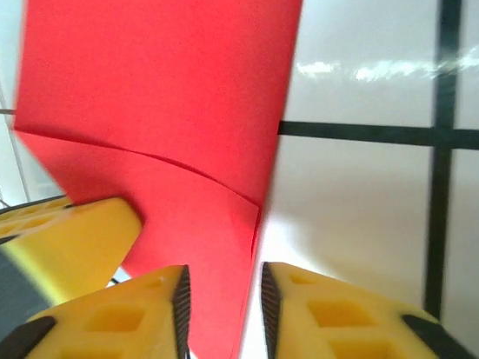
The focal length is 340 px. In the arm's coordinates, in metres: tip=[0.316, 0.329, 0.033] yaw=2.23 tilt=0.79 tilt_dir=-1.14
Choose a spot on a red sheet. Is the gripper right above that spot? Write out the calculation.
Red sheet: at (160, 43)
Going straight down, the gripper lands at: (273, 248)
Gap right in the image ≈ -0.042 m
Gap up in the image ≈ 0.062 m
Image right, in the arm's axes = (cos(yaw), sin(yaw)) = (cos(2.23), sin(2.23)) = (-0.612, 0.790)
Image up, in the arm's axes = (-sin(yaw), cos(yaw)) = (-0.790, -0.612)
Move = gap right · image right + gap up · image up = -0.042 · (-0.612, 0.790) + 0.062 · (-0.790, -0.612) = (-0.023, -0.071) m
Target = tip + move = (0.316, 0.329) + (-0.023, -0.071) = (0.293, 0.258) m
Length of the move = √((-0.023)² + (-0.071)²) = 0.075 m
Lined up (within 0.02 m)? 0.075 ≥ 0.02, so no
